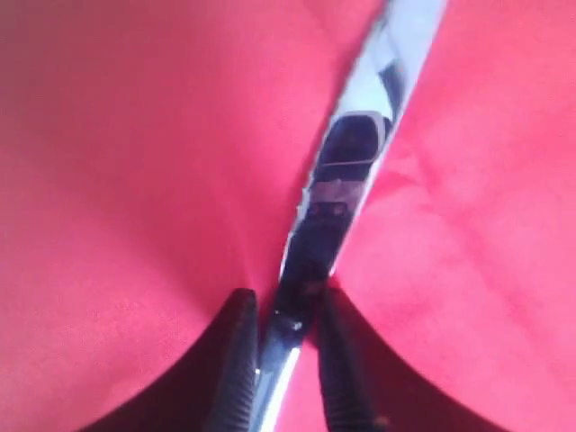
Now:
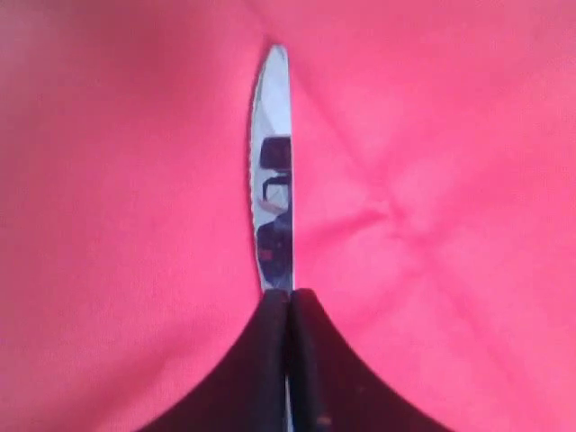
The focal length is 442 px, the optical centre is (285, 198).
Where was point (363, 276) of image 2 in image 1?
[381, 267]
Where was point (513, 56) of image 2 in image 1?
out of view
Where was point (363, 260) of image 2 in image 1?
[381, 244]
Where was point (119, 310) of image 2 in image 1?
[46, 318]
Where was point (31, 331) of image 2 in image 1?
out of view
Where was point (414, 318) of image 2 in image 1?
[453, 323]
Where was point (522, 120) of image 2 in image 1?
out of view
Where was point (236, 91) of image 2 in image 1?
out of view
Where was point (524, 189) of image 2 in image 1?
out of view
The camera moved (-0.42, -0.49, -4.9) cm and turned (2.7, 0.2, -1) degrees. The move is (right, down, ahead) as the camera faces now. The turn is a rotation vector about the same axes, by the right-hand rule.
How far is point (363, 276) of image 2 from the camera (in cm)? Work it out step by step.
In image 1: (381, 267)
Lens distortion: small
With the camera's turn undone = (381, 267) rotated by (-2.7, -0.2, 1) degrees = (379, 290)
Shift in x = 379 - 363 = 16 px
Pixels from centre = 379 - 285 = 94 px
Depth = (focal length * move right - pixels from centre * move ahead) / shift = (442 * (-0.42) - 94 * (-4.9)) / 16 = (-185.64 - (-460.6)) / 16 = 274.96 / 16 = 17.2 cm
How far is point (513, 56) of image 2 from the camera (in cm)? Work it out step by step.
In image 1: out of view, so can't triangulate
Depth ≈ 15.8 cm
